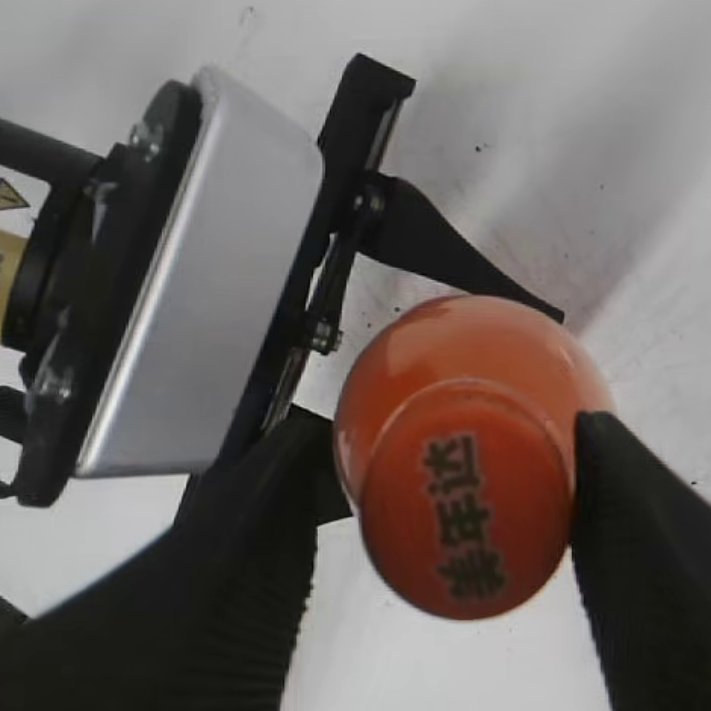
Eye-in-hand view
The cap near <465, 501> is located 2 centimeters from the end effector's fingertips.
